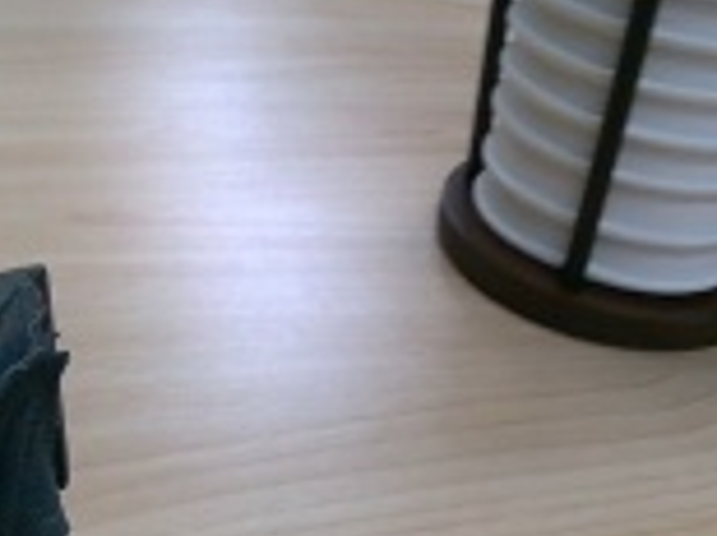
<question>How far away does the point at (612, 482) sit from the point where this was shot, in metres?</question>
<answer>Approx. 0.232 m.</answer>
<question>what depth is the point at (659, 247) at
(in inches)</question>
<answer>Approx. 10.7 in.</answer>
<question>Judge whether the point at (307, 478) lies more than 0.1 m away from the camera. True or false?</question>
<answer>True.</answer>
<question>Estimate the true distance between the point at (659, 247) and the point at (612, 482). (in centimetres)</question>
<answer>Approx. 7.2 cm.</answer>
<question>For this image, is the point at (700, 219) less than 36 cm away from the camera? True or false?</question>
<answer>True.</answer>
